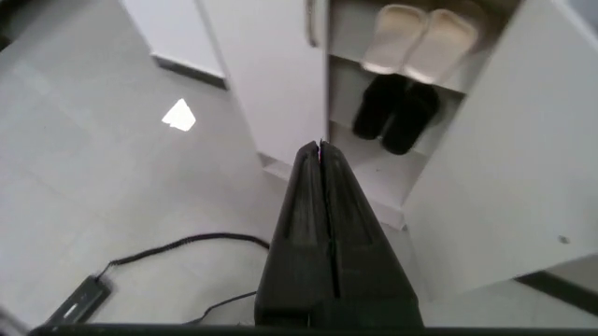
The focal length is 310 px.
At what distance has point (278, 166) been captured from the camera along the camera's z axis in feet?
3.408
